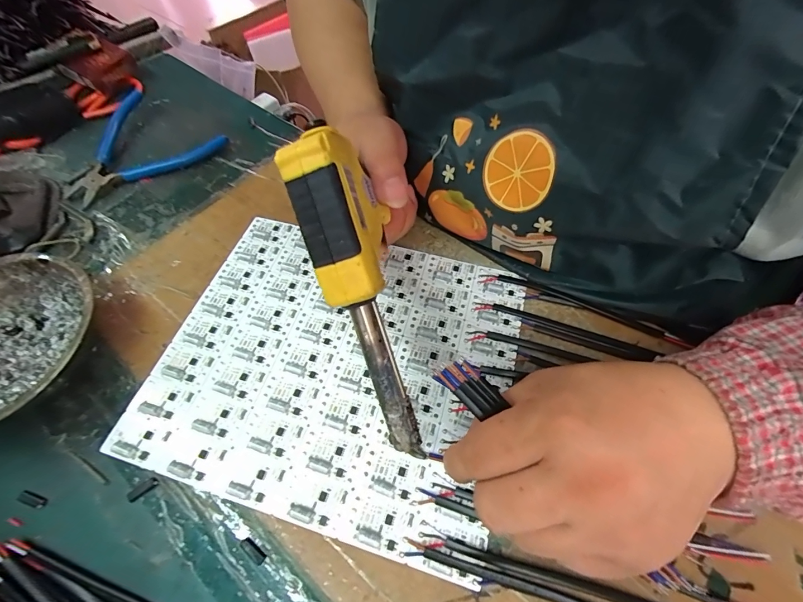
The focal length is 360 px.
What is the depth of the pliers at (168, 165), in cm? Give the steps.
Opposite edges: (136, 85), (65, 198)
Real size across the view ≈ 13.5 cm
Apparent size = √((136 − 65)² + (198 − 85)²) = 133 px
Distance from the camera = focal length × real size ÷ apparent size = 360 × 13.5 ÷ 133 = 36.5 cm
